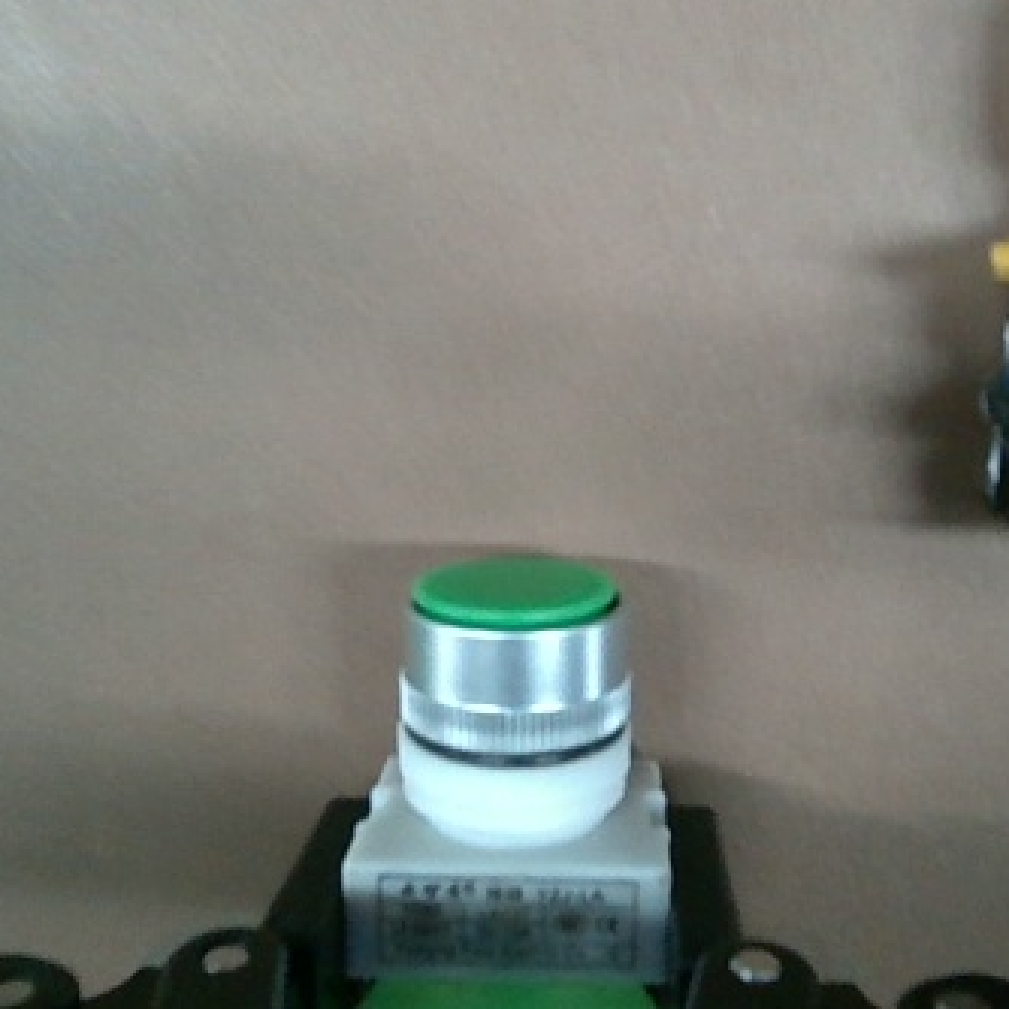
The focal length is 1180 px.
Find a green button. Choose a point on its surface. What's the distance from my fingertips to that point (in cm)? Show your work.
Where the fingertips would meet: at (519, 918), depth ≈ 16.4 cm
Green button: at (512, 596), depth ≈ 13.8 cm
Forward = object depth − fingertip depth = 13.8 − 16.4 = -2.6 cm
Right of the fingertips ≈ 0.1 cm
Down from the fingertips ≈ -4.8 cm
Total distance = √(forward² + right² + down²) = √((-2.6)² + 0.1² + (-4.8)²) = 5.5 cm
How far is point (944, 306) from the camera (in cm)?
15.0
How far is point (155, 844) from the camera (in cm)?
16.3
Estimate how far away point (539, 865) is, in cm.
13.3
